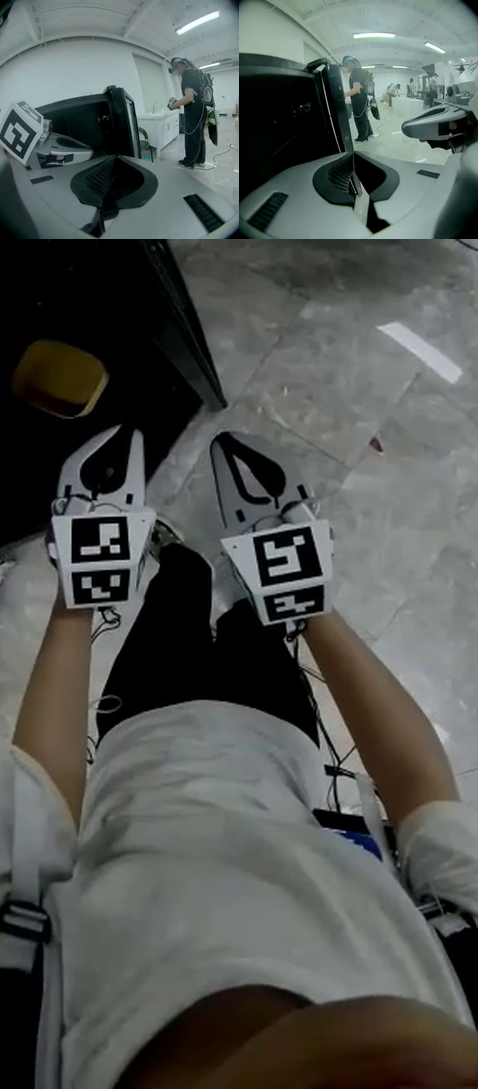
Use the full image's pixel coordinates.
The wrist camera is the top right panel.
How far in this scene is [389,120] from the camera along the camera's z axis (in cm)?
220.4

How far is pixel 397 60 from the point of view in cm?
327.2

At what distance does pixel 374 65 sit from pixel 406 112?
3518mm

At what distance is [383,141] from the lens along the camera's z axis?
1372mm

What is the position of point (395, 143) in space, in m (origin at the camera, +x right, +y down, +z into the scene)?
(0.721, 0.462, 1.265)

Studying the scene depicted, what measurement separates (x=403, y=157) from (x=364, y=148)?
2.203ft

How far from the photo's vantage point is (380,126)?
6.322 ft

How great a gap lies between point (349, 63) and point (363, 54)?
2.955 metres

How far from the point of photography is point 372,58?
330.7cm

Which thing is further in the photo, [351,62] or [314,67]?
[351,62]

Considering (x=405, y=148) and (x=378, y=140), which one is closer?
(x=405, y=148)

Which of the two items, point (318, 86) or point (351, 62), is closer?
point (318, 86)

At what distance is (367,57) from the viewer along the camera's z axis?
122.38 inches

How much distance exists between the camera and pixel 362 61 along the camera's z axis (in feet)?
11.622

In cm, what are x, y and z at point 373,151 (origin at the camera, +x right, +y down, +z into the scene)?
(25.8, 54.9, 115.4)

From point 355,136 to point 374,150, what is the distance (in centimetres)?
60.1

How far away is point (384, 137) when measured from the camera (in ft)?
4.854
